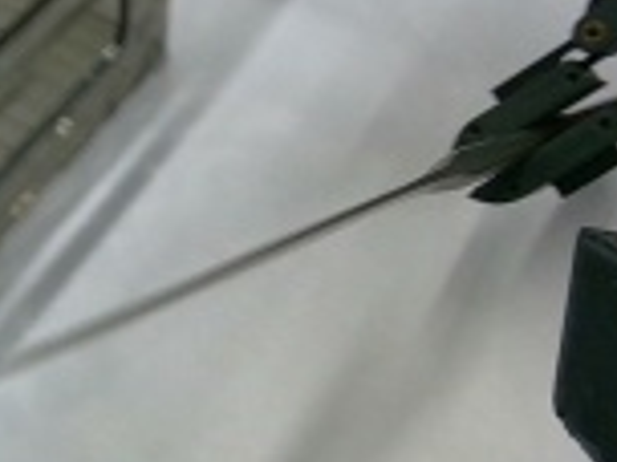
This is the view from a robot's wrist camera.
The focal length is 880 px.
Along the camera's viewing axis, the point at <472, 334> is 26.7 cm out.
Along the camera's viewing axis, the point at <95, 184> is 27.4 cm out.
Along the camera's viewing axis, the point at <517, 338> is 26.8 cm out.
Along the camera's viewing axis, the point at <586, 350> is 10.1 cm out.
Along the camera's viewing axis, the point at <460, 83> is 32.2 cm out.
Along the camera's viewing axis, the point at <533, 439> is 25.2 cm out.
